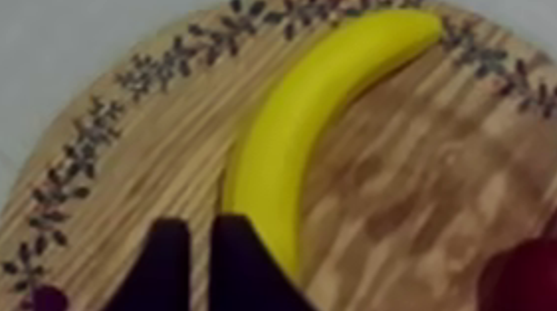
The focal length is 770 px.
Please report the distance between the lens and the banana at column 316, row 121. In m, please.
Somewhere near 0.342 meters.
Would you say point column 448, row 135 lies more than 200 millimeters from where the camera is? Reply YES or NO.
YES.
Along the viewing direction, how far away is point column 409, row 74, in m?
Around 0.367 meters.
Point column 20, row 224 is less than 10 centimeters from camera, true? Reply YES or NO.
NO.
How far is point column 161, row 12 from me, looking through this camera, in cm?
About 39.3 centimeters from the camera.
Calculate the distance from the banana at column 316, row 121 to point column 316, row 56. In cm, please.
Somewhere around 3.0 centimeters.
